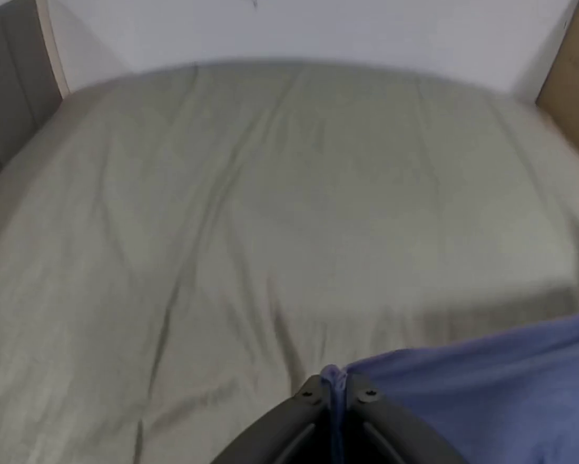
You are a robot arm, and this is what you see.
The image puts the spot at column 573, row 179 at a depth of 44.8cm.
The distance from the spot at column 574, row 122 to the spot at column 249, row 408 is 103.3cm.
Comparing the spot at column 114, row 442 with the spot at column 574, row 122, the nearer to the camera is the spot at column 114, row 442.
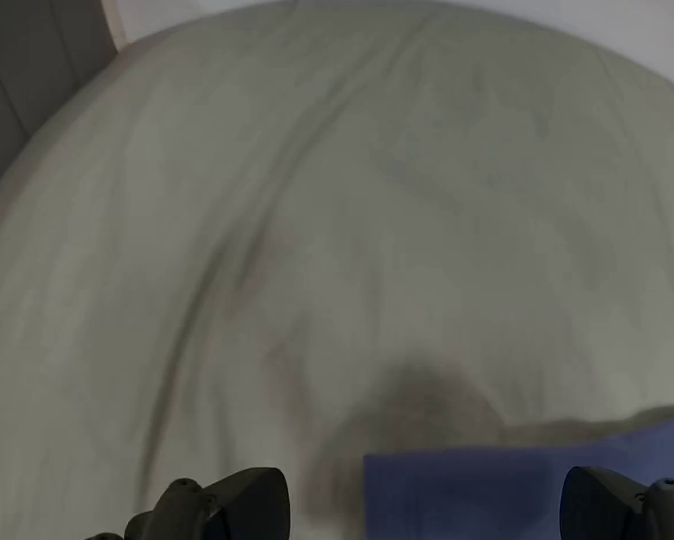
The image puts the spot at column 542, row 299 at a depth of 13.2cm.
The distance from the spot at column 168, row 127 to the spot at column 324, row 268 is 21.9cm.
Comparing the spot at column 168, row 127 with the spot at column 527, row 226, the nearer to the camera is the spot at column 527, row 226.
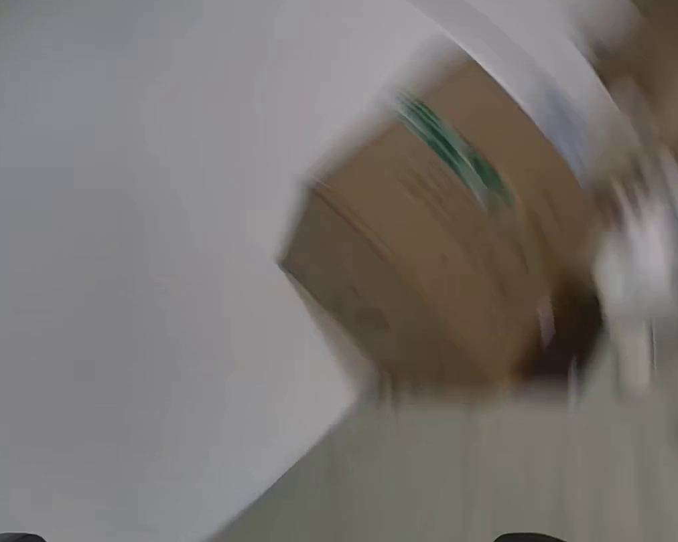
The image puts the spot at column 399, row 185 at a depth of 67.2cm.
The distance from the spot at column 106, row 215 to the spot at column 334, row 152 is 82.0cm.
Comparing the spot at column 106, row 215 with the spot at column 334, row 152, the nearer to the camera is the spot at column 106, row 215.
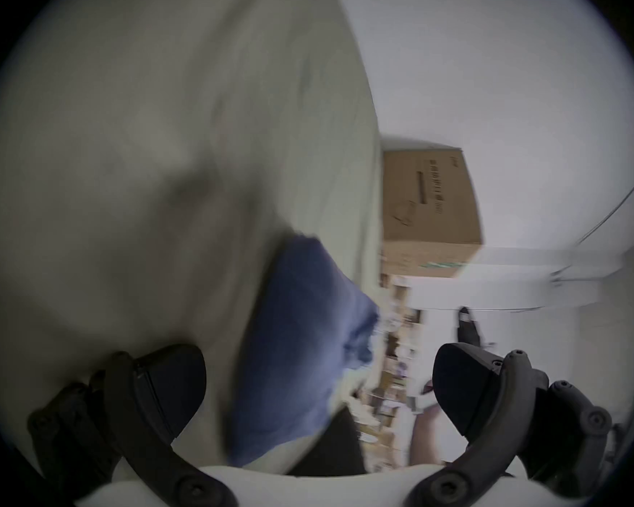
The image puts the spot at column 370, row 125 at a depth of 55.3cm.
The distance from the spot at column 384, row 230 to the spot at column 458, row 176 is 53.2cm.
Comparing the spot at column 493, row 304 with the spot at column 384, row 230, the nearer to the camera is the spot at column 384, row 230.
